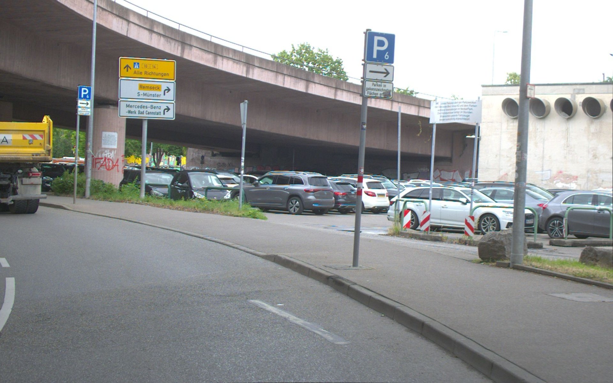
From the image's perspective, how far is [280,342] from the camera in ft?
31.7

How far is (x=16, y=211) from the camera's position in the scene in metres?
31.4

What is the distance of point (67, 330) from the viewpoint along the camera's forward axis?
10.4 metres

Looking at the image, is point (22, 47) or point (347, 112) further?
point (347, 112)

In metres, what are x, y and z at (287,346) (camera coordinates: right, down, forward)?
(-0.15, 1.37, 9.52)

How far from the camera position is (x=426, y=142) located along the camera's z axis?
7969cm

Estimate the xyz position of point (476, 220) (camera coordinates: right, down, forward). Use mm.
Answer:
(4241, 798, 26919)

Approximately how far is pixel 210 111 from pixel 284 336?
52.6m

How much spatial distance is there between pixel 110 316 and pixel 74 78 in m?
41.3

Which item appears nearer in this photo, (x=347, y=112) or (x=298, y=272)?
(x=298, y=272)

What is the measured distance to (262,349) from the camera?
30.7ft

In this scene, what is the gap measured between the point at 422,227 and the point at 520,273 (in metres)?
18.6

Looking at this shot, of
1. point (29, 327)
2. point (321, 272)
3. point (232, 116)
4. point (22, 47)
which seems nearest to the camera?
point (29, 327)

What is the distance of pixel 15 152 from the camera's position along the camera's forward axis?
28858 mm

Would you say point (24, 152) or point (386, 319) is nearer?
point (386, 319)

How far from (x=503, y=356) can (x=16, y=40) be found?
41.3 m

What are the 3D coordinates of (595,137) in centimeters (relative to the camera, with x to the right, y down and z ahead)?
(1491, -255, 5606)

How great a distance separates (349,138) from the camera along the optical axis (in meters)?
73.3

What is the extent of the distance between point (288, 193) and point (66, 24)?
39.4ft

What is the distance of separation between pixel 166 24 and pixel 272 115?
55.5 feet

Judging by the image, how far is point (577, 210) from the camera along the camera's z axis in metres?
30.9

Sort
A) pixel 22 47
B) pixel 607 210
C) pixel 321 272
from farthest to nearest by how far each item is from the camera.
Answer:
1. pixel 22 47
2. pixel 607 210
3. pixel 321 272

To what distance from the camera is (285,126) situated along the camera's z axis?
68.0m
